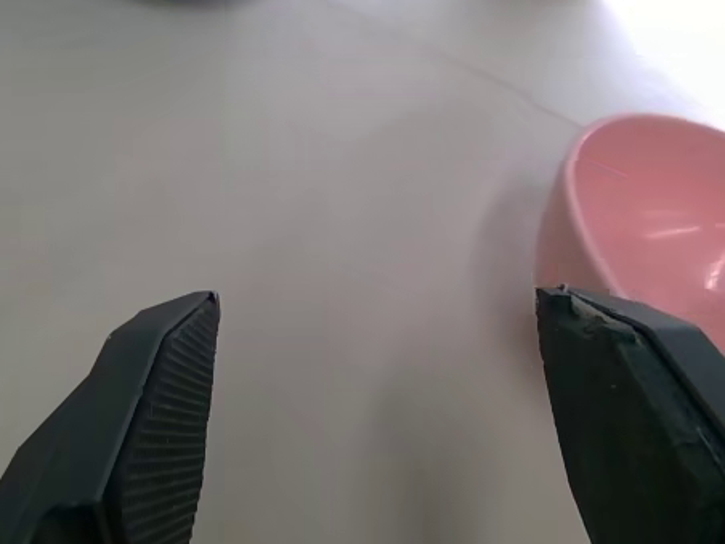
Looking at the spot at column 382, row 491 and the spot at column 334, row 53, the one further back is the spot at column 334, row 53.
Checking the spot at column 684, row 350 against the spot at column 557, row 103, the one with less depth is the spot at column 684, row 350.
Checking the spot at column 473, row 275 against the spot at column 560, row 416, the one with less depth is the spot at column 560, row 416.
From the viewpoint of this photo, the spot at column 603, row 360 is 80 mm away.
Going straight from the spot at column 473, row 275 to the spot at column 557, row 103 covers 145 mm.
